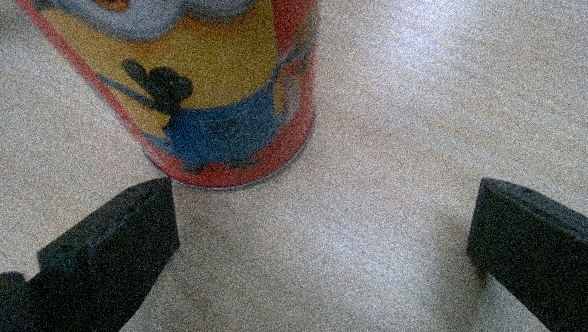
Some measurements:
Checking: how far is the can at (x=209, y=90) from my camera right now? Depth: 6.1 cm.
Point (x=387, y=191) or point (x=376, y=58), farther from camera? Point (x=376, y=58) sits farther back.
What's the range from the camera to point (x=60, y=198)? Roughly 10.3 cm.
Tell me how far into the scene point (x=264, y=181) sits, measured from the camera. 10.7 cm or so.
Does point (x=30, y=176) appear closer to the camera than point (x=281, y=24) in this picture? Nope
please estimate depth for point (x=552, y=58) Its depth is about 13.5 cm.
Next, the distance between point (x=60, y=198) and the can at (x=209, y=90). I get 8.1 cm.
